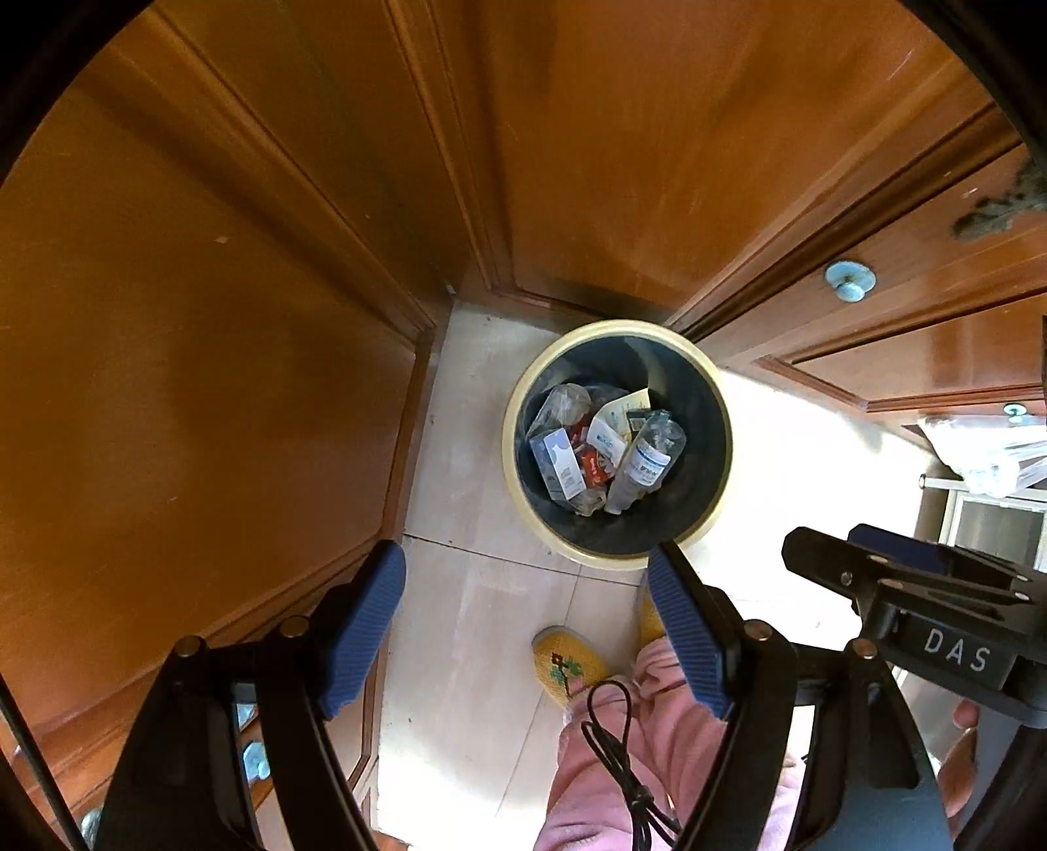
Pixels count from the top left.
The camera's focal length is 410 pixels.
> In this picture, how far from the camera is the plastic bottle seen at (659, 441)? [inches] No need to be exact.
Somewhere near 18 in.
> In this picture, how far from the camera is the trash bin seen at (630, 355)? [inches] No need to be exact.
Somewhere near 18 in.
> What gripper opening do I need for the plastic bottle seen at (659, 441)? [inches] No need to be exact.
Somewhere near 2 in.
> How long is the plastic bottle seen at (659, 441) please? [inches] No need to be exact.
6 in, roughly.
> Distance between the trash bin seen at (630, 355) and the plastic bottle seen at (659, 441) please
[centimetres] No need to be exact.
Around 11 cm, point to point.
